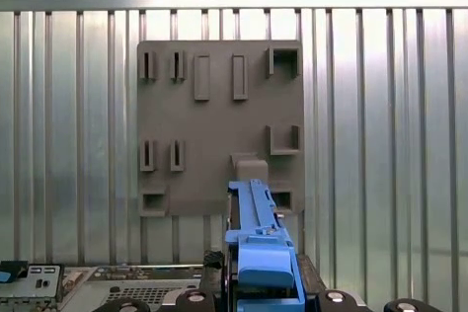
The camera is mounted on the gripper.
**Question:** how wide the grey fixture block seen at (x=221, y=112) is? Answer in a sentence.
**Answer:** The breadth of the grey fixture block seen at (x=221, y=112) is about 20.4 centimeters.

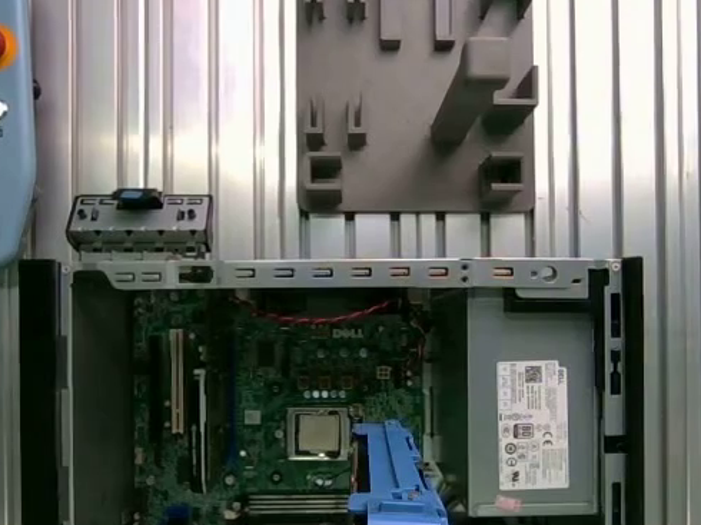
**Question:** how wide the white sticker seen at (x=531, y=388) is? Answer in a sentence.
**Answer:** The breadth of the white sticker seen at (x=531, y=388) is about 4.2 centimeters.

